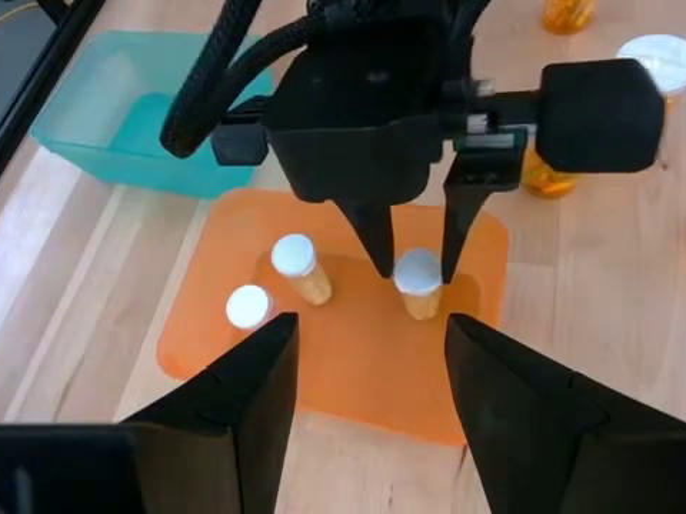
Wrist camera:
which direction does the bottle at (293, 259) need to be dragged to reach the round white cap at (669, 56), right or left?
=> Right
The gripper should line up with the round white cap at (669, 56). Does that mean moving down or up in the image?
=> Up
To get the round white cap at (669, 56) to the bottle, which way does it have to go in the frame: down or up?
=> Down
